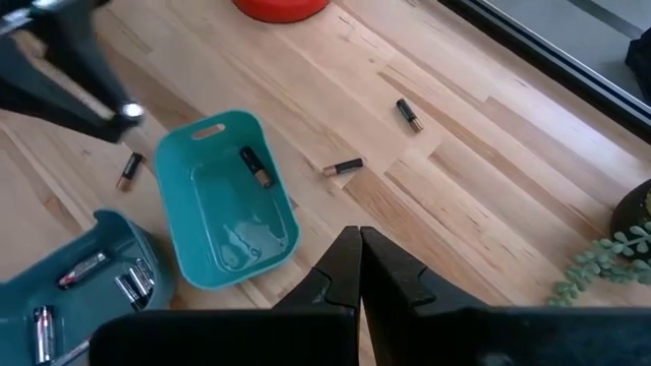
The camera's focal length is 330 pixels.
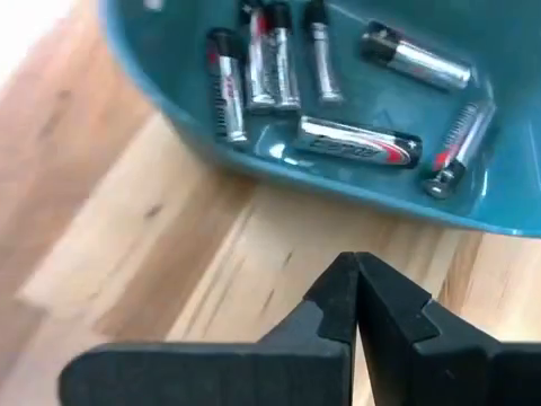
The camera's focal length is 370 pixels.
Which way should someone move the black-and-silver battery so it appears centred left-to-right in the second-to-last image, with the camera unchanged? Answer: Right.
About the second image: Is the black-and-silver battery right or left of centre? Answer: Right.
